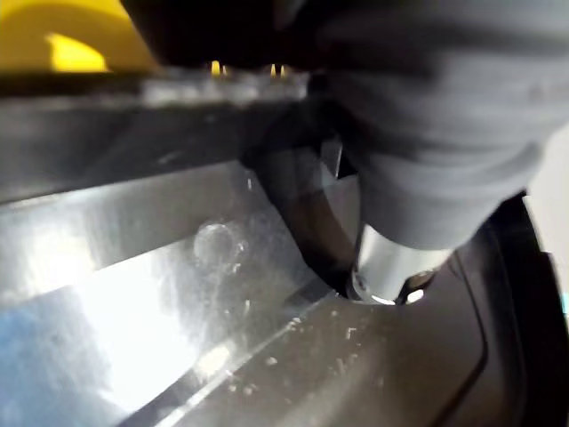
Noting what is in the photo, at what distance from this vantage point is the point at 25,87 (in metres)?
0.071

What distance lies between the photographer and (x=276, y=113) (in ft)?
0.339

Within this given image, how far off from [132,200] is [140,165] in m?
0.016

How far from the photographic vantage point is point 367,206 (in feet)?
0.301

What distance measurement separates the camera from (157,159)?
0.402 feet

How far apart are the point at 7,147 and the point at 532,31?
174 mm

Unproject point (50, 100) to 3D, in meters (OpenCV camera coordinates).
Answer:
(-0.070, -0.034, 0.077)

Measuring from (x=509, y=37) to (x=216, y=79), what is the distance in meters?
0.094

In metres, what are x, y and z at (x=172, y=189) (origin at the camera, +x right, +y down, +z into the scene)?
(-0.059, -0.016, 0.132)

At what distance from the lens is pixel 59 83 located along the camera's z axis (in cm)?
7.2

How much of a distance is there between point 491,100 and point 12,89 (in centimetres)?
14.3

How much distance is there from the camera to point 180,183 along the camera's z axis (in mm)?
135

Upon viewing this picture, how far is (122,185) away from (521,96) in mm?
156

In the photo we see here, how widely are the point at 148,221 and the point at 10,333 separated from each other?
0.061 meters

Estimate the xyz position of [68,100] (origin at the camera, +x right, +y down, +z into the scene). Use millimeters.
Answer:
(-64, -35, 77)

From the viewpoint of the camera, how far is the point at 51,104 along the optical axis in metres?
0.078

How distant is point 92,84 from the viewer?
0.246 ft

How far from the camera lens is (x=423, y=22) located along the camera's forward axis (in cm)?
8.6
